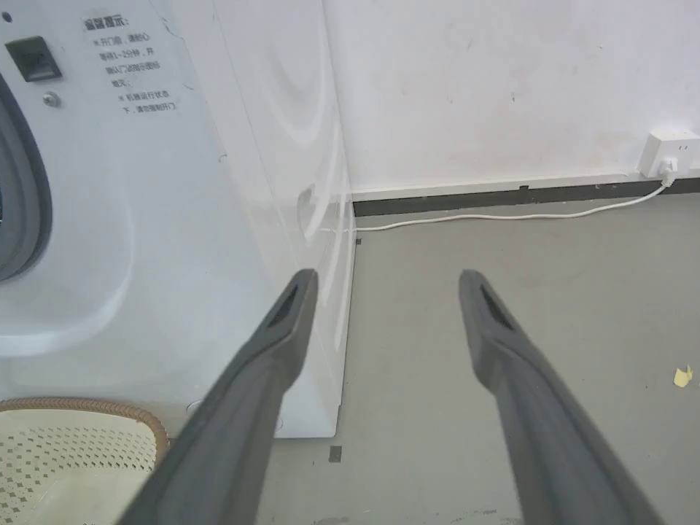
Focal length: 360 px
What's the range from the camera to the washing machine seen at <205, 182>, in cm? 22.2 cm
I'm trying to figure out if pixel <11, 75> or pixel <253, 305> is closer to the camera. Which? pixel <11, 75>
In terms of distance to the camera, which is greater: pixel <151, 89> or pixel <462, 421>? pixel <462, 421>
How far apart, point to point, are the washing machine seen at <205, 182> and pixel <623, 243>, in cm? 78.5 cm
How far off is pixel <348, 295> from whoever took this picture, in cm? 66.3 cm
